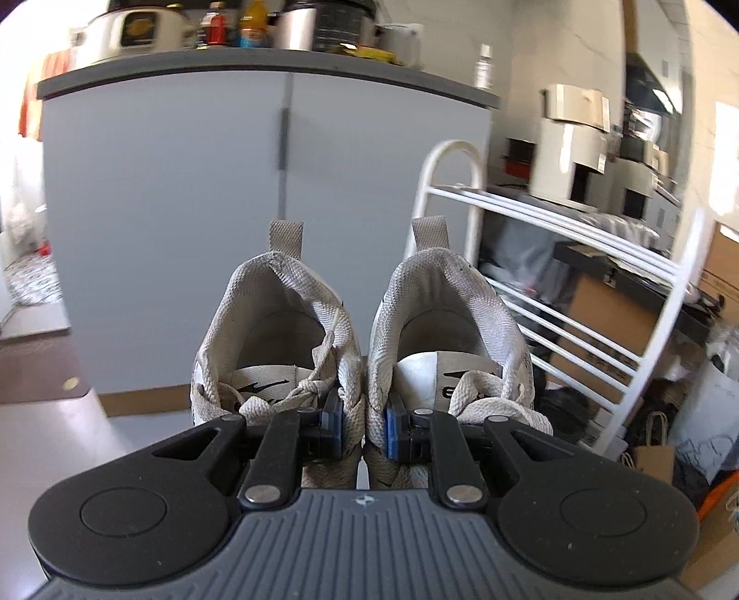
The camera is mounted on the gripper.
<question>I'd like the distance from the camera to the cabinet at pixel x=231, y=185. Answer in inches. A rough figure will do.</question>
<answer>22 in.</answer>
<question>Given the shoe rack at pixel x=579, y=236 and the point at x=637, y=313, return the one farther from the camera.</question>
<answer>The point at x=637, y=313.</answer>
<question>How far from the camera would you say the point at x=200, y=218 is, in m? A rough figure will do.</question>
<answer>0.57 m.</answer>
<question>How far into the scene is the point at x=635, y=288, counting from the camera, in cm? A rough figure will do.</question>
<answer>54 cm.</answer>
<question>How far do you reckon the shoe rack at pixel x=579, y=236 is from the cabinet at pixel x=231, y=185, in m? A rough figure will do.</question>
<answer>0.57 m.</answer>
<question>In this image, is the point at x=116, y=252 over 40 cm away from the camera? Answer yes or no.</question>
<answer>Yes.</answer>
